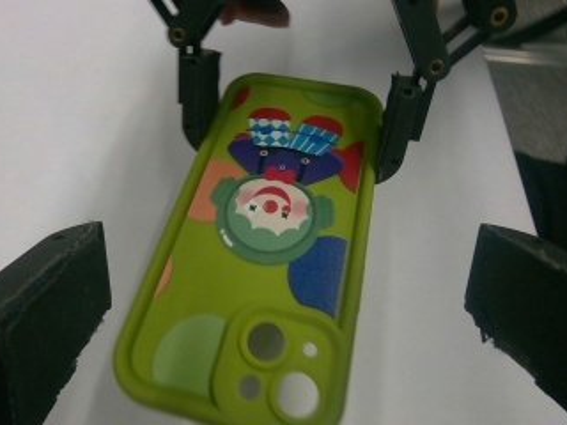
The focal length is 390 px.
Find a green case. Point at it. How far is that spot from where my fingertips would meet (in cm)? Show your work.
Where the fingertips would meet: at (286, 238), depth ≈ 11.4 cm
Green case: at (233, 347), depth ≈ 11.9 cm
Forward = object depth - fingertip depth = 11.9 - 11.4 = 0.5 cm
Right of the fingertips ≈ -1.6 cm
Down from the fingertips ≈ 3.5 cm
Total distance = √(forward² + right² + down²) = √(0.5² + (-1.6)² + 3.5²) = 3.9 cm
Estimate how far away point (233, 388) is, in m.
0.113
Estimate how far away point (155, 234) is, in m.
0.211
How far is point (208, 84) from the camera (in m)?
0.162
